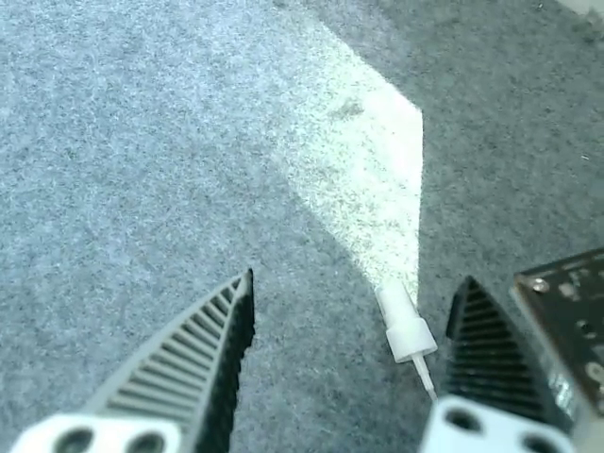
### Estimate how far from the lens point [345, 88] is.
Around 0.274 metres

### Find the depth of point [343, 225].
Around 0.235 metres

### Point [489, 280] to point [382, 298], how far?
Around 0.060 metres

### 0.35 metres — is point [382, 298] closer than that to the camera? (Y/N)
Y

